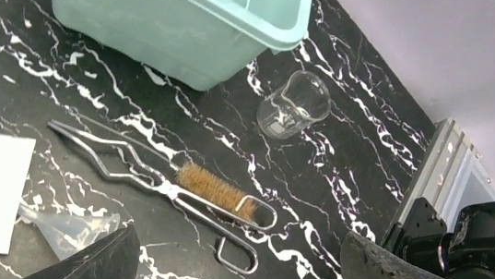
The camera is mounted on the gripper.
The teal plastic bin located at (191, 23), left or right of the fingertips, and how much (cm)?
3.9 centimeters left to line up with the teal plastic bin.
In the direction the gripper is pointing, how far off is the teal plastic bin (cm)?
About 22.3 centimeters along the axis.
